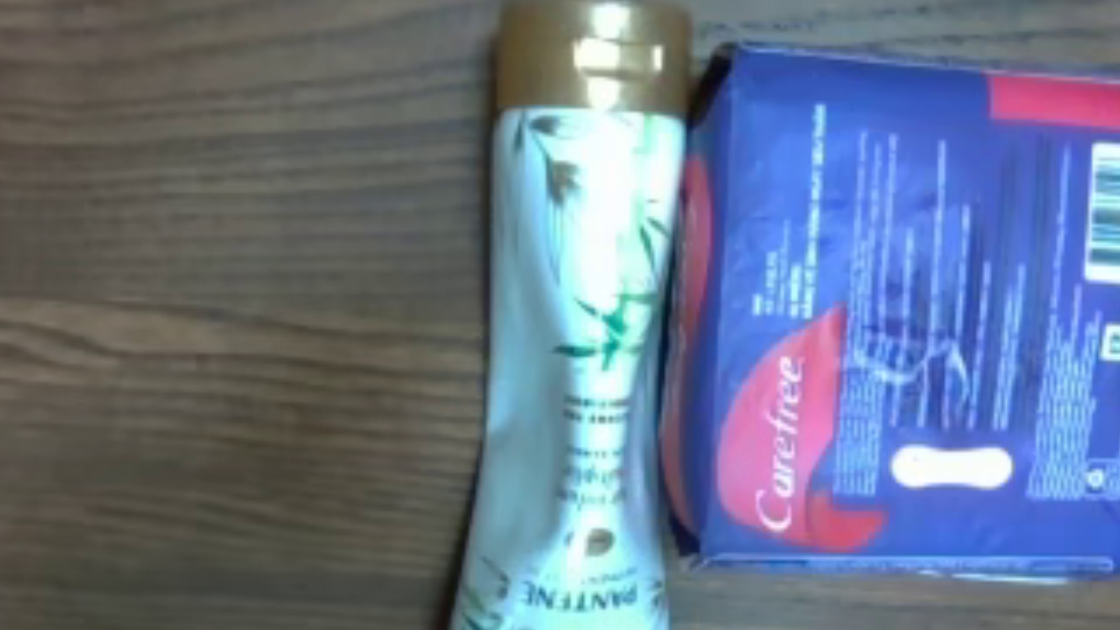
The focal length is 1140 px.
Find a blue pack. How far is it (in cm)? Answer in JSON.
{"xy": [918, 341], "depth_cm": 26.8}
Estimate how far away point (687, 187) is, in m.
0.275
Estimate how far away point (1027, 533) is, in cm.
28.1
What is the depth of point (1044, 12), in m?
0.315
